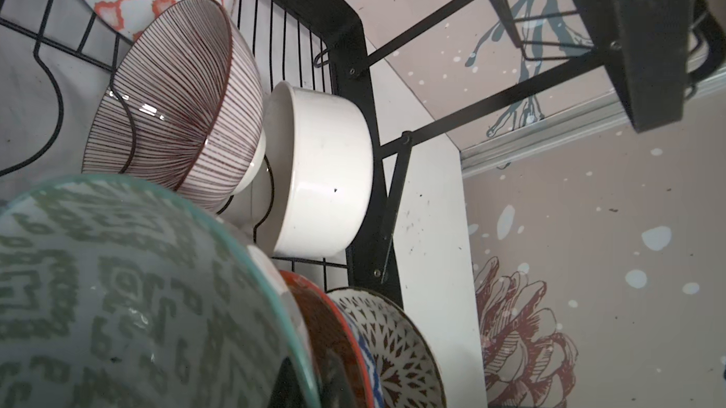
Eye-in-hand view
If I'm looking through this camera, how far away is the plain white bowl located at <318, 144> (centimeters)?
18.9cm
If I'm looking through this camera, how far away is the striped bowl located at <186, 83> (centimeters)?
20.1cm
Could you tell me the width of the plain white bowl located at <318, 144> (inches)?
2.3in
